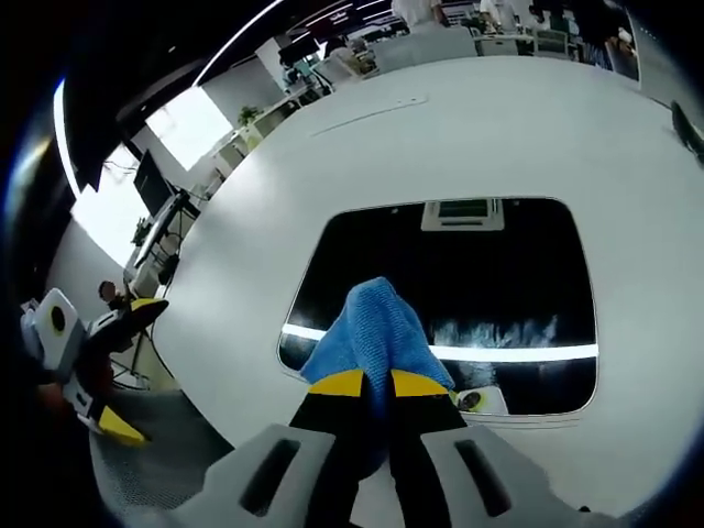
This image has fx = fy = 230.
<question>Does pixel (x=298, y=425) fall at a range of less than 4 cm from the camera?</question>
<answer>nope</answer>
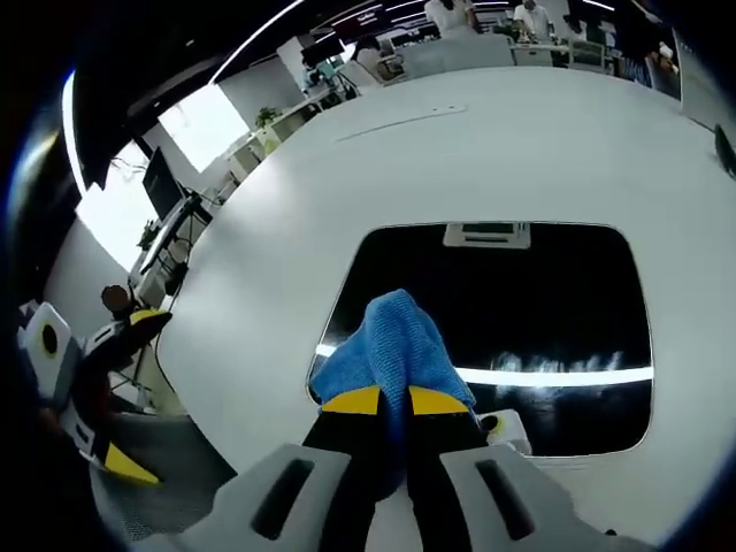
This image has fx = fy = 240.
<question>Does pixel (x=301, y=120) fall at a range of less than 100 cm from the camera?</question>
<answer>nope</answer>
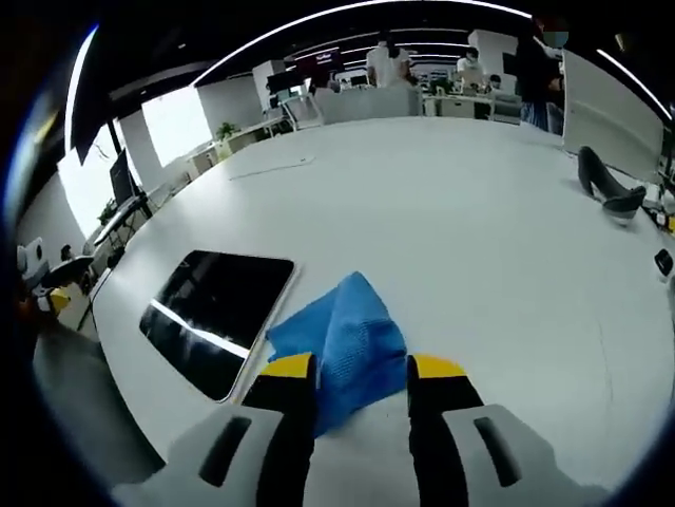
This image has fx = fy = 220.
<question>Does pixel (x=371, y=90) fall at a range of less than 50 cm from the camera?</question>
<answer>nope</answer>
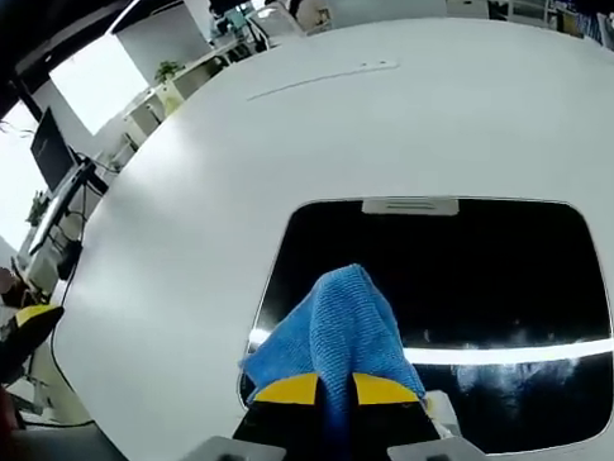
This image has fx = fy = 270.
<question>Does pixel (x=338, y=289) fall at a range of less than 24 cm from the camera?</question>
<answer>yep</answer>
